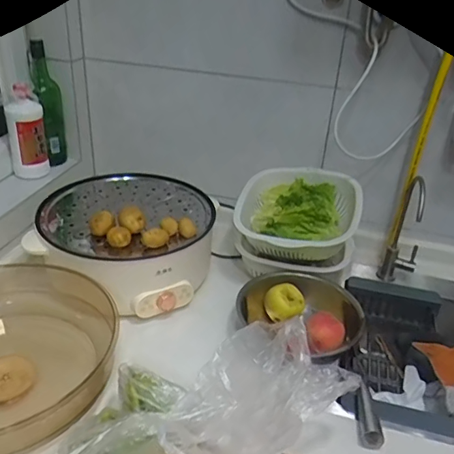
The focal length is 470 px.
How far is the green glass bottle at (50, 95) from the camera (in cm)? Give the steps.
Opposite edges: (36, 39), (63, 163)
Physical span ≈ 29.3 cm
Apparent span = √((63 - 36)² + (163 - 39)²) = 127 px
Depth = focal length × physical span / apparent span = 470 × 29.3 / 127 = 108.4 cm
